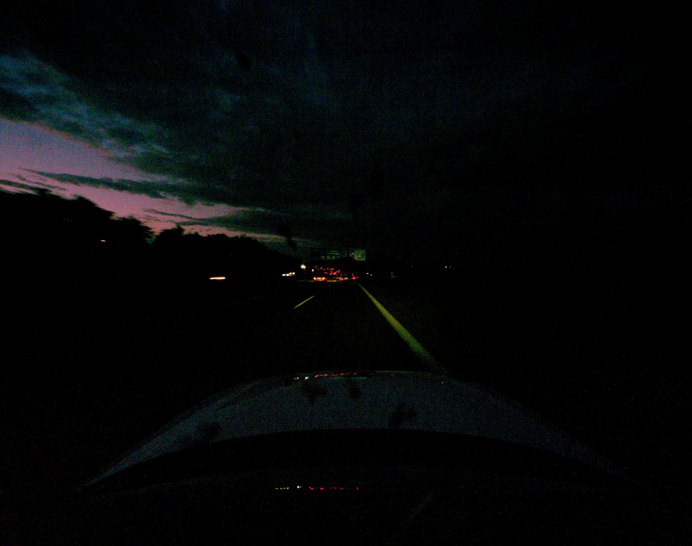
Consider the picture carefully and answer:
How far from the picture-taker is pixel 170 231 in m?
57.8

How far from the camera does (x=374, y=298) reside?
15.2 m

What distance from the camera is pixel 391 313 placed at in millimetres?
9573

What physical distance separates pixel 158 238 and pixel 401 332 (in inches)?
2623

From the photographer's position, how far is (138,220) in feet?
141

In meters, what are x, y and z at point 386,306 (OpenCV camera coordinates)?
(1.62, 1.57, 11.81)

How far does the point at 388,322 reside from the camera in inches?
313

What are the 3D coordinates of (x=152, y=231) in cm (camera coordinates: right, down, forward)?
(-3399, -679, 4435)

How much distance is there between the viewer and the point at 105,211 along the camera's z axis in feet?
121

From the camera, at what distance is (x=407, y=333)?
6.48 metres

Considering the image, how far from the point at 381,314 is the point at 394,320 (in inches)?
56.2

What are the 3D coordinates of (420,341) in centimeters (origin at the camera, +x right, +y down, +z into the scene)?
(152, 153, 570)

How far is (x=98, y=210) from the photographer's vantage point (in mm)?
36089

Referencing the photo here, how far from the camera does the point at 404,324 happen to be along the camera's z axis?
7.56m
